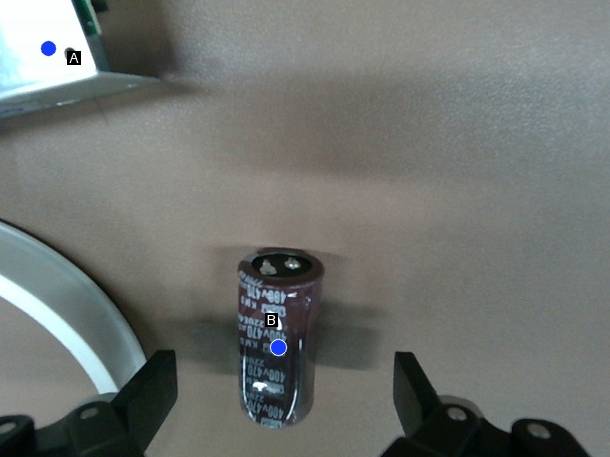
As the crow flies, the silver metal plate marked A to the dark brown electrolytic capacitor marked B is 10.4 cm.
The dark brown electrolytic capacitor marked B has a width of 2.6 cm.
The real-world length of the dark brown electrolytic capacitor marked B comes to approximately 6.6 cm.
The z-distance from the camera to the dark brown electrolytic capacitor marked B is 12.6 cm.
